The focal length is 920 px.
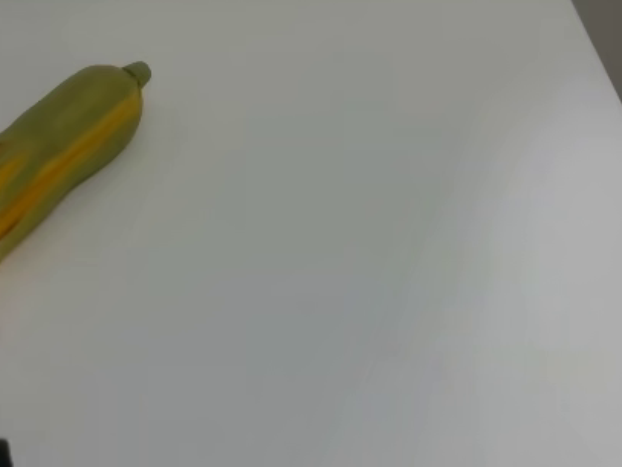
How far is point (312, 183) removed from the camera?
0.55m

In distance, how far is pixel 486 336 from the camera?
1.522ft

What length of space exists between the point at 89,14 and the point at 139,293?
0.900 feet

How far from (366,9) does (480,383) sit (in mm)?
335

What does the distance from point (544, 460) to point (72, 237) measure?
0.28 meters

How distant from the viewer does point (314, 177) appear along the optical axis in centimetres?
55.1

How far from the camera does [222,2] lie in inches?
27.03

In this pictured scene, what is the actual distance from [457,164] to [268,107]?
12.9 cm

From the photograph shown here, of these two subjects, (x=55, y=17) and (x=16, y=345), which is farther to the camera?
(x=55, y=17)

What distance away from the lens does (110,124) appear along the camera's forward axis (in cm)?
53.5

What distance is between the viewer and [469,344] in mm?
461

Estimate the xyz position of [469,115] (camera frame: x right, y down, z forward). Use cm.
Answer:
(10.2, -7.6, 59.1)

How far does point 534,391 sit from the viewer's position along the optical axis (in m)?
0.44

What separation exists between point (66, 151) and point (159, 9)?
0.20 meters

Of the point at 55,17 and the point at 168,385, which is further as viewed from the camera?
the point at 55,17

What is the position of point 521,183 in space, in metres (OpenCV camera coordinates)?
(0.125, -0.029, 0.545)

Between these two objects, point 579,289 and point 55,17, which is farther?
point 55,17

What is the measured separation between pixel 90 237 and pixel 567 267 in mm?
263

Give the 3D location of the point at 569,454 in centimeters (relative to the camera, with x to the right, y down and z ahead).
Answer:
(11.8, 10.1, 41.5)

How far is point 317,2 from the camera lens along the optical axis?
0.69 m

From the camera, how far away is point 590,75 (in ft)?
2.02
